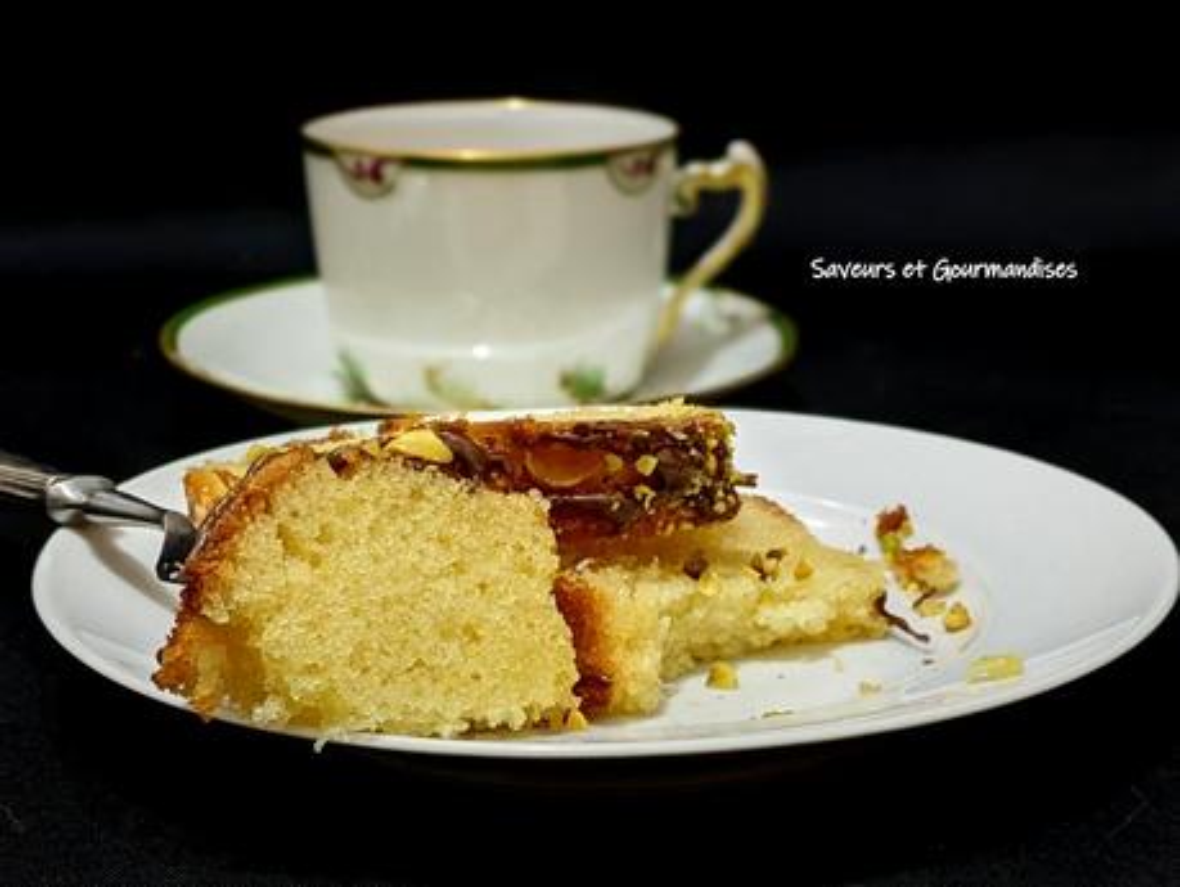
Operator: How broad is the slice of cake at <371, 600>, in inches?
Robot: Best guess: 2.4in.
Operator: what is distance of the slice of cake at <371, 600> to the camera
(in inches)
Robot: It's about 18.7in away.
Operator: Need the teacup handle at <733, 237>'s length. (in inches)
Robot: Around 2.1in long.
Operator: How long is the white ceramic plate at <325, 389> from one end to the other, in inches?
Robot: It's about 5.8in long.
